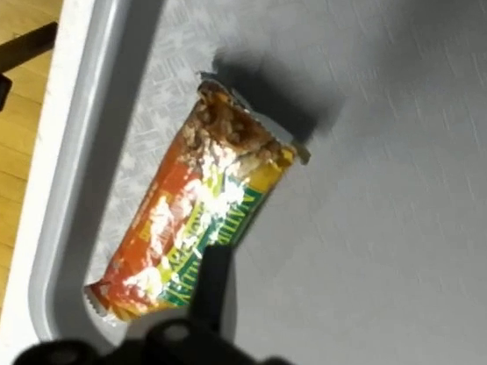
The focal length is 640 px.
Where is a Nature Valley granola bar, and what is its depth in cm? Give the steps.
Position in the image: (185, 217)
Endpoints: (147, 191), (238, 240)
Apparent span = sqrt((238 - 147)**2 + (240 - 191)**2) = 103 px
Physical span ~ 4.0 cm
Depth = focal length * physical span / apparent span = 640 * 4.0 / 103 = 24.9 cm
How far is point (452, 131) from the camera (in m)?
0.25
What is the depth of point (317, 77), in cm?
24.4
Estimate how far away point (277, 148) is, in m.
0.24
